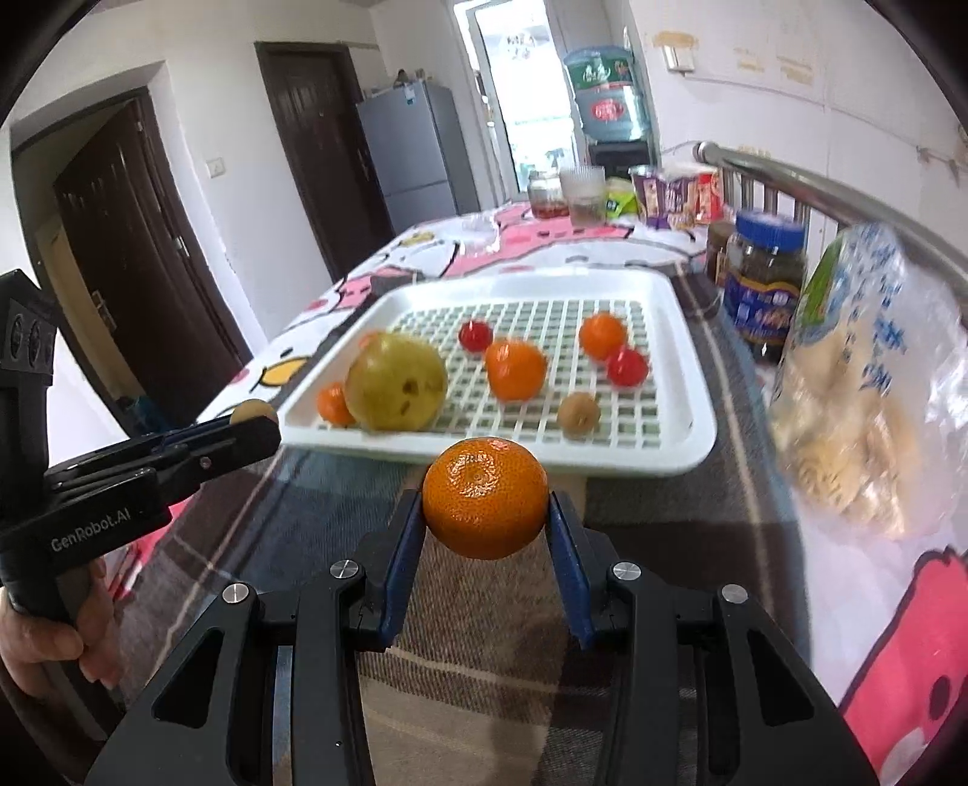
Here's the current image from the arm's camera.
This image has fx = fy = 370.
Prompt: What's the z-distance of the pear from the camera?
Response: 0.224 m

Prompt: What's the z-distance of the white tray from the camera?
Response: 0.171 m

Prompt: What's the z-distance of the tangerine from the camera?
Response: 0.266 m

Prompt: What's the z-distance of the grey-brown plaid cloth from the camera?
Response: 0.130 m

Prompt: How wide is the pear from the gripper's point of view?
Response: 0.069 m

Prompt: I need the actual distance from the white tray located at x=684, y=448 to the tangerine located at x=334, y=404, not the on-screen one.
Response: 0.237 m

